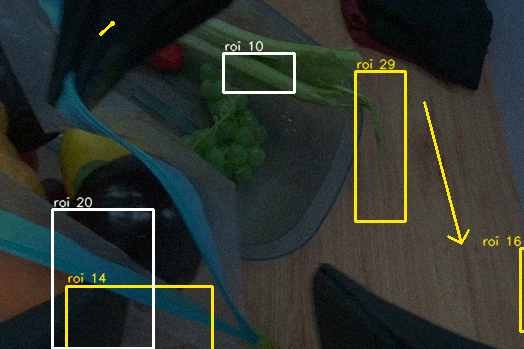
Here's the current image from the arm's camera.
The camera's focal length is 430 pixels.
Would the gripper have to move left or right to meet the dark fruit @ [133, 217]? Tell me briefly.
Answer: Confirmed: left.
